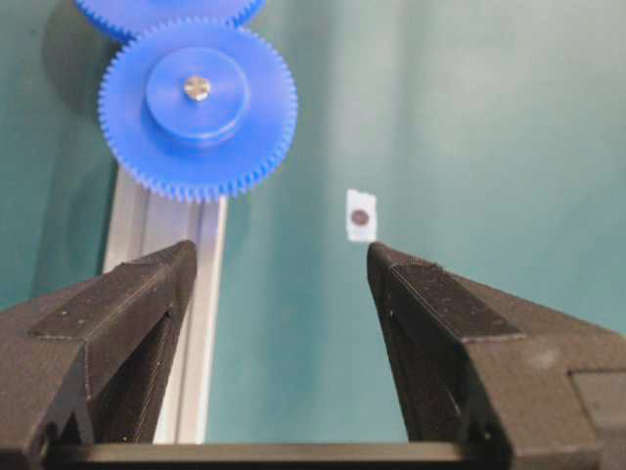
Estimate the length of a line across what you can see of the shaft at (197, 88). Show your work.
True span ≈ 1.3 cm
Edges: (183, 85), (209, 91)
Span in pixels = √((209 − 183)² + (91 − 85)²) = 27 px
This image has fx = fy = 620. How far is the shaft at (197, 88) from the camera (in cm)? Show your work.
Distance = focal length × true span ÷ span in pixels = 620 × 1.3 ÷ 27 = 29.9 cm
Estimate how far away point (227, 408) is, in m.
0.33
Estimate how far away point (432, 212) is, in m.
0.38
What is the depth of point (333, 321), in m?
0.35
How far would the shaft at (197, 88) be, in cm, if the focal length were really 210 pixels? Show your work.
Distance = focal length × true span ÷ span in pixels = 210 × 1.3 ÷ 27 = 10.1 cm
